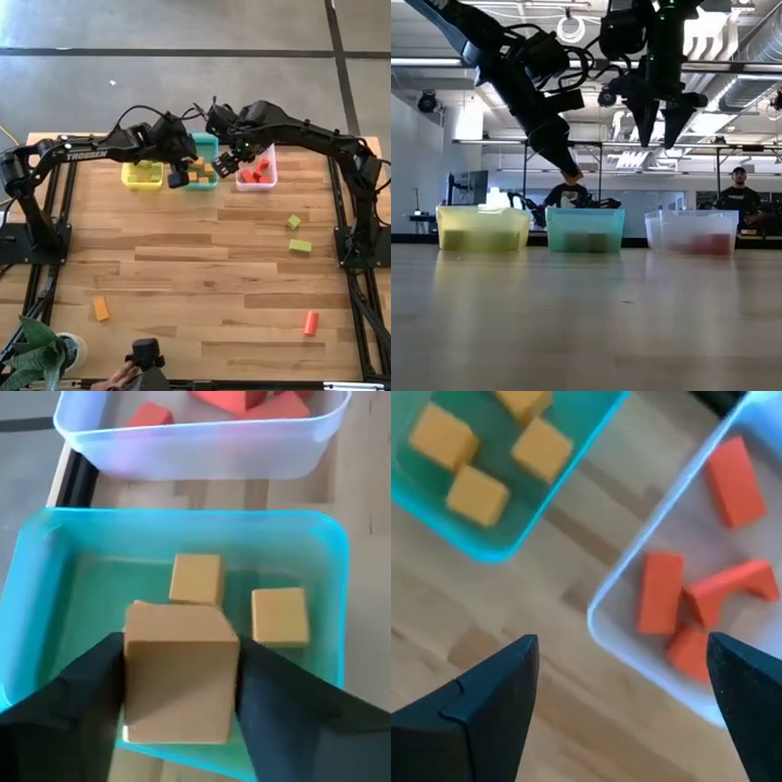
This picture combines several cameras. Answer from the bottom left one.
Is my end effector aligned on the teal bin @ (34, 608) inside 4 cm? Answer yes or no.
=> no
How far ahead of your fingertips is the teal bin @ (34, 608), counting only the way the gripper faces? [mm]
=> 119 mm
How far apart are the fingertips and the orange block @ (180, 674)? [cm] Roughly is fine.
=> 2 cm
